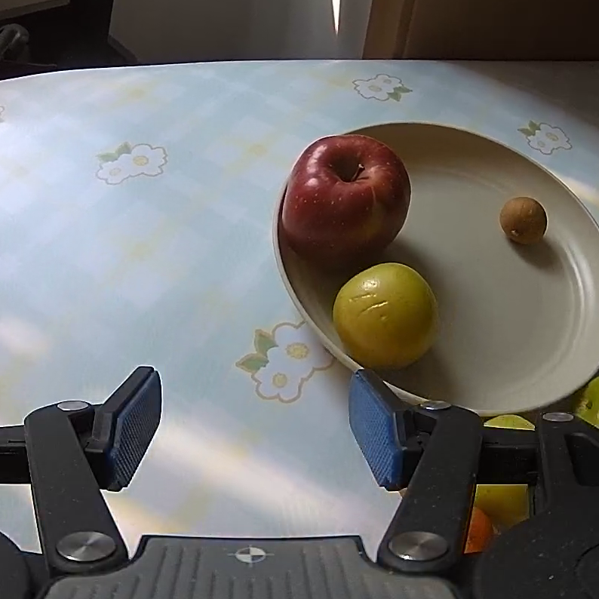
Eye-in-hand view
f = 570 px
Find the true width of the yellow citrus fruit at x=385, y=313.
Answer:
approx. 4.3 cm
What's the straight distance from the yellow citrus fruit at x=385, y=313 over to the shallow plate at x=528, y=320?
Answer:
approx. 10.3 cm
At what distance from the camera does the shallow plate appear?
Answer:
approx. 27.3 cm
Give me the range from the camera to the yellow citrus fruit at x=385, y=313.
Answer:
approx. 22.7 cm
